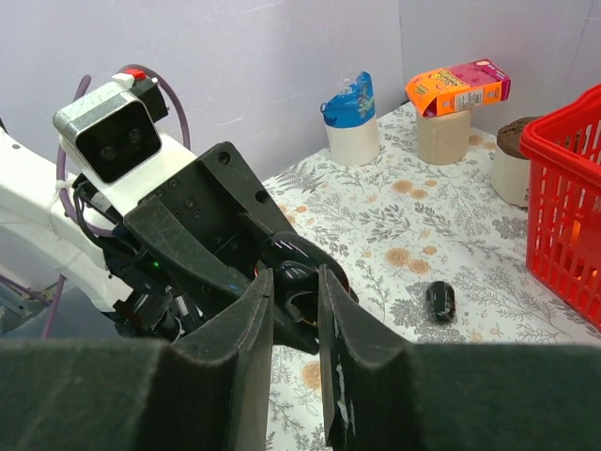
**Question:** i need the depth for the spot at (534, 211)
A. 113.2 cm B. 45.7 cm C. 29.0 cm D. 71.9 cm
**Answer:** B.

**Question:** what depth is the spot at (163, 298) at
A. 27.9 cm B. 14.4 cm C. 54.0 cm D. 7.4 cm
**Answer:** C.

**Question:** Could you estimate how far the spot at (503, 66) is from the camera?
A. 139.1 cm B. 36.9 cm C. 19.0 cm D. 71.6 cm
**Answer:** D.

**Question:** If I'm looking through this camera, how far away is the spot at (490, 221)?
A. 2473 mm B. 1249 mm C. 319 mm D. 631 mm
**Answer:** D.

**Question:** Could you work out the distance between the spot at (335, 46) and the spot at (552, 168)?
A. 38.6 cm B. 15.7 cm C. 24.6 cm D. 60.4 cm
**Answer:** D.

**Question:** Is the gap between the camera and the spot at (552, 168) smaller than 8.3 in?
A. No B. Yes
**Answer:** A.

